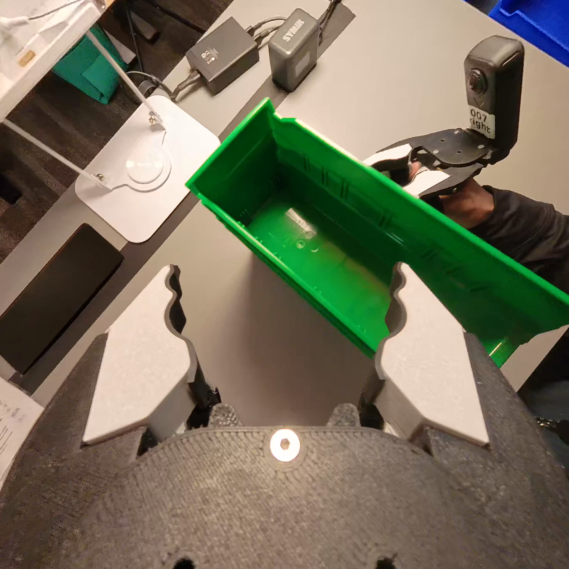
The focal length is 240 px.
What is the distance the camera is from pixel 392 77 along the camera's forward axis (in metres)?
0.396

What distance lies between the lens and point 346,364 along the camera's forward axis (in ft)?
1.200

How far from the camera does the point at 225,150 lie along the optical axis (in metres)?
0.209

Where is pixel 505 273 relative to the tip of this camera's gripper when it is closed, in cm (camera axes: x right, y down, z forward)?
(15.1, 0.9, 1.1)

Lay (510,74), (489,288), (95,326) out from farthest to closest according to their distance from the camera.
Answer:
1. (95,326)
2. (510,74)
3. (489,288)

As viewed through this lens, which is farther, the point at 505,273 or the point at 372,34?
the point at 372,34

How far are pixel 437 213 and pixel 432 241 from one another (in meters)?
0.029

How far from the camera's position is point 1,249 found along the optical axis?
1.361 metres

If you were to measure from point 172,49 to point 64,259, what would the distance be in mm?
1700

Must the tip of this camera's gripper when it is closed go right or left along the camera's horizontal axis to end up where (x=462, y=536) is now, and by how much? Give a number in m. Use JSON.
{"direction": "right", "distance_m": 0.029}

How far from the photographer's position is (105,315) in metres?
0.390

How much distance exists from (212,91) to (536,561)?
54.3 centimetres

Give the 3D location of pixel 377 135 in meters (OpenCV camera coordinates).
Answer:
(0.151, -0.243, 0.390)

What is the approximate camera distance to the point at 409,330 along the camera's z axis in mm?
83

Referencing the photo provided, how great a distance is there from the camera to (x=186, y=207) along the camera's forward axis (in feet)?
1.306

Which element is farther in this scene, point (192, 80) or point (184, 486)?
point (192, 80)

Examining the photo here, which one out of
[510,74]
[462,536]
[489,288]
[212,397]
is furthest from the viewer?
[212,397]

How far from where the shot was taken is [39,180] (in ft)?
4.538

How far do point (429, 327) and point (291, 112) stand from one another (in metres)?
0.441

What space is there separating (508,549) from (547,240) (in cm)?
40.2

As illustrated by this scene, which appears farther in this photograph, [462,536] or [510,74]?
[510,74]

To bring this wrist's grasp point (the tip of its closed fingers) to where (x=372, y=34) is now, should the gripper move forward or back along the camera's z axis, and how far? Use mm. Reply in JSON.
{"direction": "forward", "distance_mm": 251}

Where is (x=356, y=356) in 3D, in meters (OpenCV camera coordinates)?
(0.110, 0.110, 0.366)

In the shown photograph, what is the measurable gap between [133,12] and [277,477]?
2.330 meters

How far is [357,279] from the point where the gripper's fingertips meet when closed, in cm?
14.6

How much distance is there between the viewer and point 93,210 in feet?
1.318

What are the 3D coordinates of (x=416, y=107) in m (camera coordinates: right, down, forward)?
(0.216, -0.289, 0.390)
